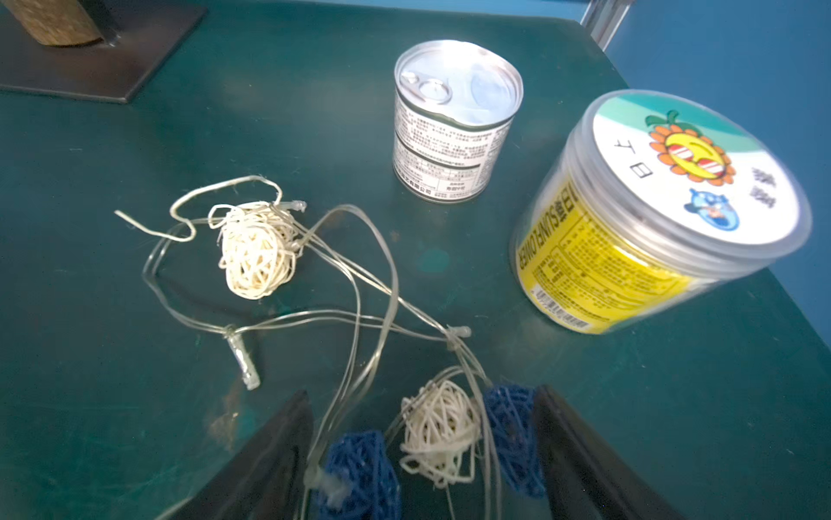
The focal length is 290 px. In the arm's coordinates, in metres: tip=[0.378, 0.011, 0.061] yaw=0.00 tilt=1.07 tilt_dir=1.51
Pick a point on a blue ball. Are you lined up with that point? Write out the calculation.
Blue ball: at (362, 446)
Going straight down, the gripper lands at: (420, 423)
Error right in the image ≈ -0.022 m
Error up in the image ≈ -0.008 m
Image right, in the arm's axes = (cos(yaw), sin(yaw)) = (cos(0.00), sin(0.00)) = (1.000, 0.000)
Image up, in the arm's axes = (-sin(yaw), cos(yaw)) = (0.000, 1.000)
Move = error right × image right + error up × image up = -0.022 × (1.000, 0.000) + (-0.008) × (0.000, 1.000) = (-0.022, -0.008) m
Goal = tip + move = (0.378, 0.011) + (-0.022, -0.008) = (0.356, 0.003) m
Distance to move = √((-0.022)² + (-0.008)²) = 0.023 m
Lined up (within 0.02 m)? 0.023 ≥ 0.02, so no
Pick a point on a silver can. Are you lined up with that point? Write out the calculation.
Silver can: at (457, 85)
Going straight down, the gripper lands at: (420, 423)
Error right in the image ≈ 0.017 m
Error up in the image ≈ 0.164 m
Image right, in the arm's axes = (cos(yaw), sin(yaw)) = (cos(0.00), sin(0.00)) = (1.000, 0.000)
Image up, in the arm's axes = (-sin(yaw), cos(yaw)) = (0.000, 1.000)
Move = error right × image right + error up × image up = 0.017 × (1.000, 0.000) + 0.164 × (0.000, 1.000) = (0.017, 0.164) m
Goal = tip + move = (0.378, 0.011) + (0.017, 0.164) = (0.395, 0.175) m
Distance to move = √(0.017² + 0.164²) = 0.165 m
Lined up (within 0.02 m)? 0.165 ≥ 0.02, so no
